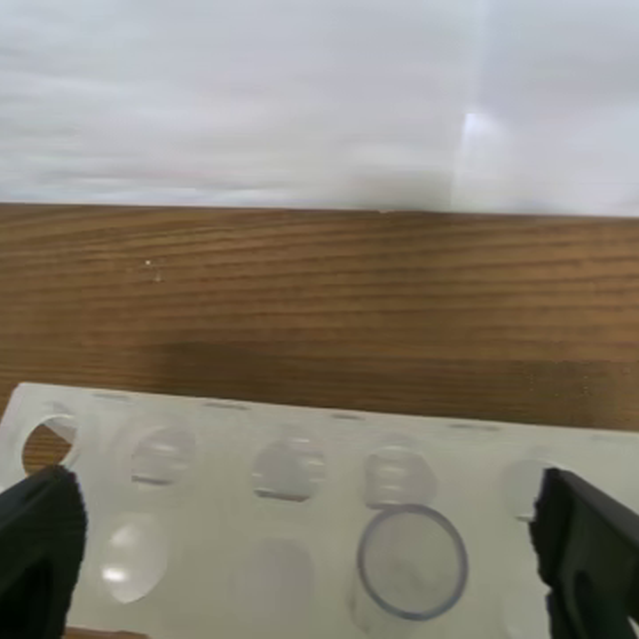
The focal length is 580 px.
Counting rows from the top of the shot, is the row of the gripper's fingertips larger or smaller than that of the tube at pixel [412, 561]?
smaller
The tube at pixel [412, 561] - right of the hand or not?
yep
